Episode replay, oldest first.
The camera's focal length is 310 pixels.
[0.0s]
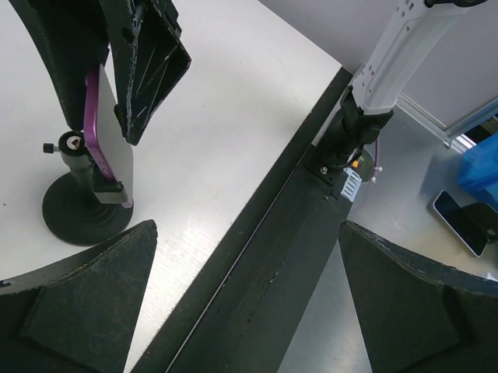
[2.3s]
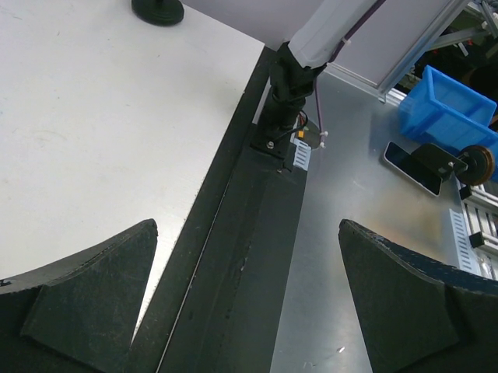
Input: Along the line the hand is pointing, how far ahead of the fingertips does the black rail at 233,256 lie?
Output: approx. 12.1 centimeters
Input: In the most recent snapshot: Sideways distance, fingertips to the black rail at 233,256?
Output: left: 2.2 centimeters
